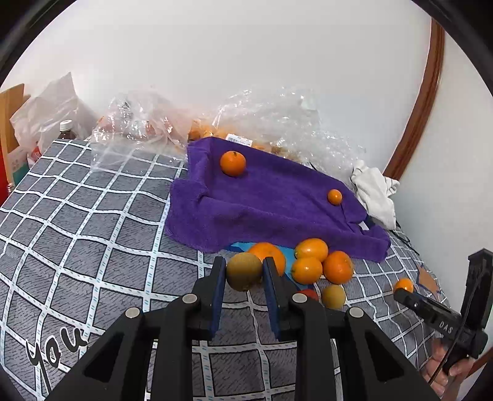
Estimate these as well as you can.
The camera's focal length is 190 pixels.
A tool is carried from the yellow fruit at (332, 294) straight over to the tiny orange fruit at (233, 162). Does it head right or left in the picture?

left

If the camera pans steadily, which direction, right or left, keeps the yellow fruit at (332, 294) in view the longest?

right

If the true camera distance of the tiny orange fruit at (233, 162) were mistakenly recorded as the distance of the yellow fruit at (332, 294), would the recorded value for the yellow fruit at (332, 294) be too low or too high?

too high

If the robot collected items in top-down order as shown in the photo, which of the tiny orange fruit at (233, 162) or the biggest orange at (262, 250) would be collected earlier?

the tiny orange fruit

